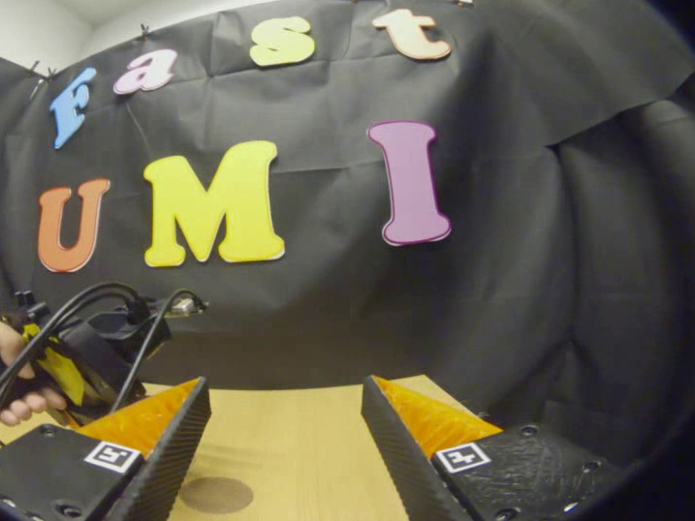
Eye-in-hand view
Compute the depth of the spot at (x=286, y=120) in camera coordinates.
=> Depth: 0.664 metres.
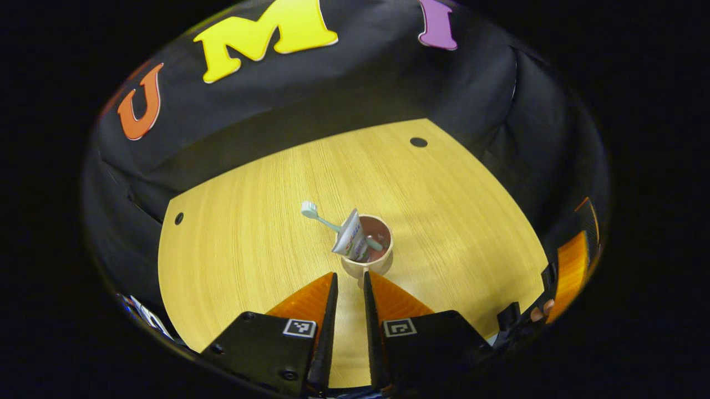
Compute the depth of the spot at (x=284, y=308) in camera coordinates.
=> Depth: 0.085 metres.
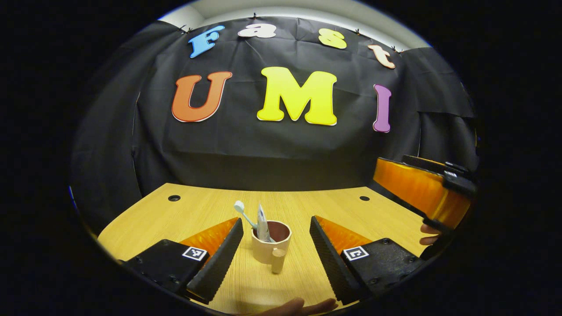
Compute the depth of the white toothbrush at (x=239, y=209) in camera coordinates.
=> Depth: 0.196 metres.
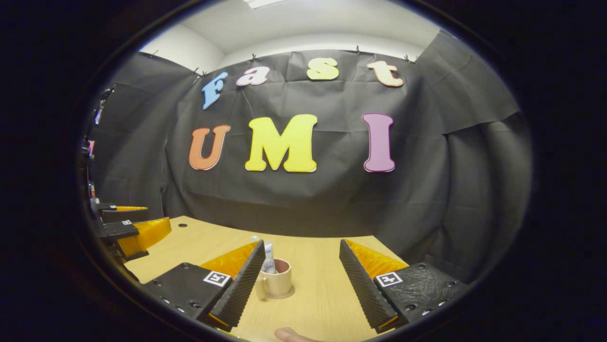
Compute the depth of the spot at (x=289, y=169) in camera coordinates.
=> Depth: 0.690 metres.
